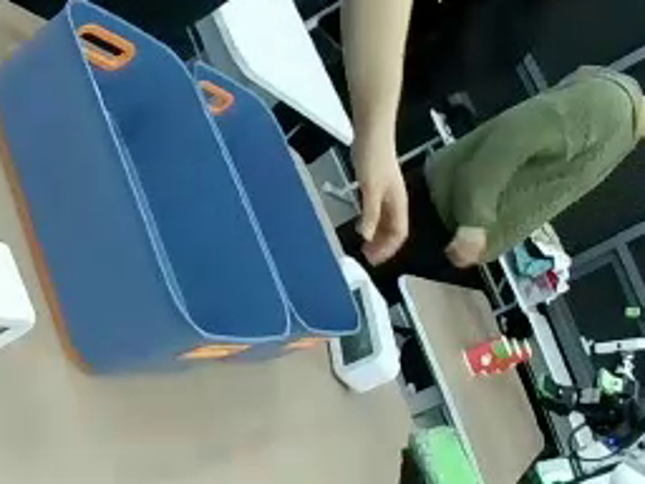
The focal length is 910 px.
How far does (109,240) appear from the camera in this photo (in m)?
0.59

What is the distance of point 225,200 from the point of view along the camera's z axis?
77.9 centimetres

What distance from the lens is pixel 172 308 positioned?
57.2 centimetres

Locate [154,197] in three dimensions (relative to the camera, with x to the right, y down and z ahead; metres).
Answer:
(-0.149, -0.039, 0.806)

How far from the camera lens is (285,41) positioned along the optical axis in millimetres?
1830

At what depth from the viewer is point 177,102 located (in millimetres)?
802

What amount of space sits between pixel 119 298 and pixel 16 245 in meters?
0.09

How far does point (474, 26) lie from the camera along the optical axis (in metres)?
3.48

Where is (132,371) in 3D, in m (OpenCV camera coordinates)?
(-0.130, 0.091, 0.621)

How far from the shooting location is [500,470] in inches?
91.82

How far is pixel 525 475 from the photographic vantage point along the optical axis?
110.04 inches

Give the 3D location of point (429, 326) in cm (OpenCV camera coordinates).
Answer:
(27.2, 21.0, 228.3)

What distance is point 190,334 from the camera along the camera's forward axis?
58.4 centimetres

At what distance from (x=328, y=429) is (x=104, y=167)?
48.3 centimetres
